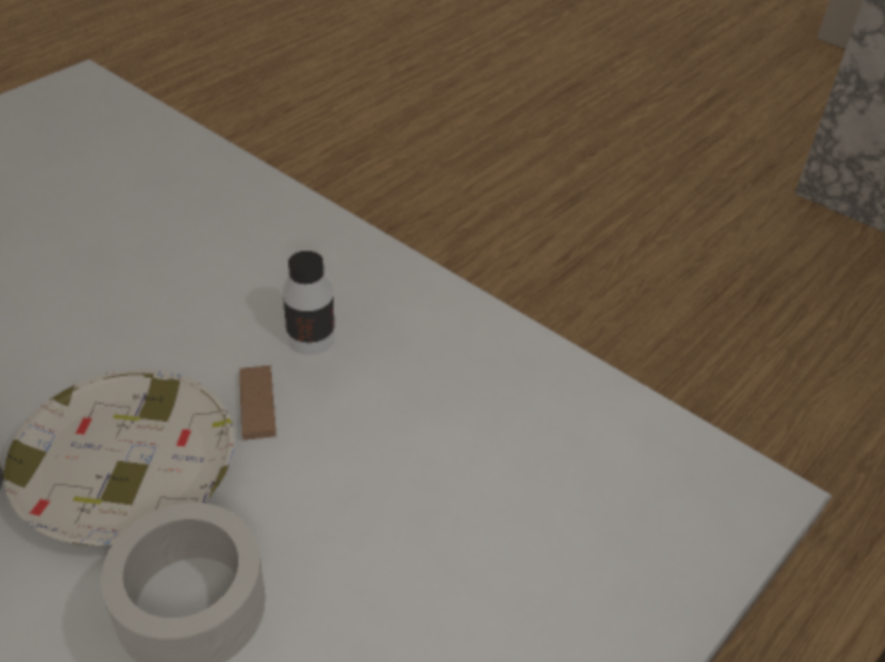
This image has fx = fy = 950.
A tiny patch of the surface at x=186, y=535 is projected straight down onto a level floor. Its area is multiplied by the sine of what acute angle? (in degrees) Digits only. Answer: 0
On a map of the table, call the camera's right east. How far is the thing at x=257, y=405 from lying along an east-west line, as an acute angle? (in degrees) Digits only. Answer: 79
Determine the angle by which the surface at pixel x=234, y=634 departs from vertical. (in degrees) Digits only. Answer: 0
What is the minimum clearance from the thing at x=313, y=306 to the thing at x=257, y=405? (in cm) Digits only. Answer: 3.2
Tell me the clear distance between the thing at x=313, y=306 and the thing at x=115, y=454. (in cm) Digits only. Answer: 8.9
